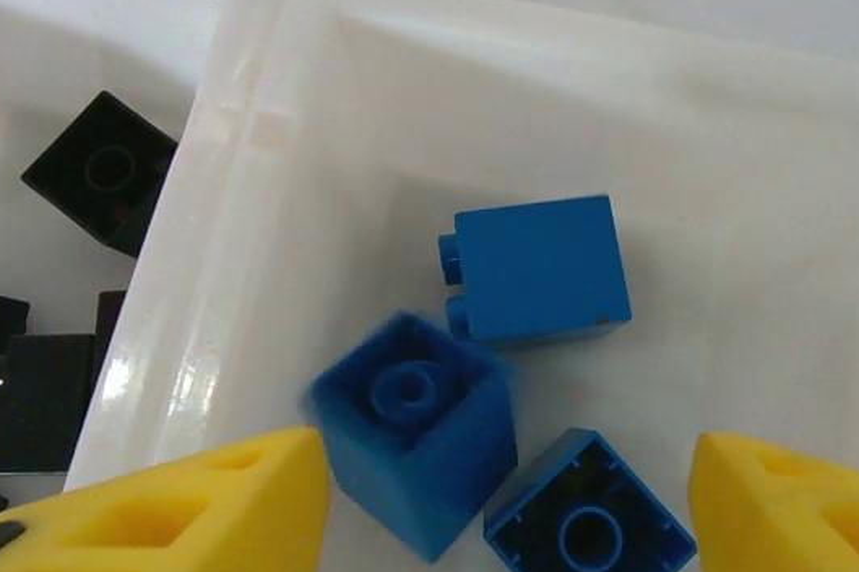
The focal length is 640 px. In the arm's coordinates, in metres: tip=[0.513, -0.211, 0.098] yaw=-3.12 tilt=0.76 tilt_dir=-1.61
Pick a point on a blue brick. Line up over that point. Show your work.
Blue brick: pixel (413, 410)
Spot straight below the gripper: (497, 450)
Gap right in the image ≈ -0.017 m
Gap up in the image ≈ 0.007 m
Image right, in the arm's axes = (cos(yaw), sin(yaw)) = (cos(-3.12), sin(-3.12)) = (-1.000, -0.022)
Image up, in the arm's axes = (-sin(yaw), cos(yaw)) = (0.022, -1.000)
Move = gap right * image right + gap up * image up = -0.017 * (-1.000, -0.022) + 0.007 * (0.022, -1.000) = (0.017, -0.007) m
New position = tip + move = (0.513, -0.211) + (0.017, -0.007) = (0.530, -0.218) m
Distance to move = sqrt(0.017^2 + (-0.007)^2) = 0.018 m
Already lined up (within 0.02 m)? 0.018 < 0.02, so yes
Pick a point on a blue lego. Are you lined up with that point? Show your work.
Blue lego: pixel (578, 528)
Spot straight below the gripper: (497, 450)
Gap right in the image ≈ 0.018 m
Gap up in the image ≈ -0.015 m
Image right, in the arm's axes = (cos(yaw), sin(yaw)) = (cos(-3.12), sin(-3.12)) = (-1.000, -0.022)
Image up, in the arm's axes = (-sin(yaw), cos(yaw)) = (0.022, -1.000)
Move = gap right * image right + gap up * image up = 0.018 * (-1.000, -0.022) + (-0.015) * (0.022, -1.000) = (-0.018, 0.015) m
New position = tip + move = (0.513, -0.211) + (-0.018, 0.015) = (0.495, -0.196) m
Distance to move = sqrt((-0.018)^2 + 0.015^2) = 0.023 m
Lined up (within 0.02 m)? 0.023 >= 0.02, so no
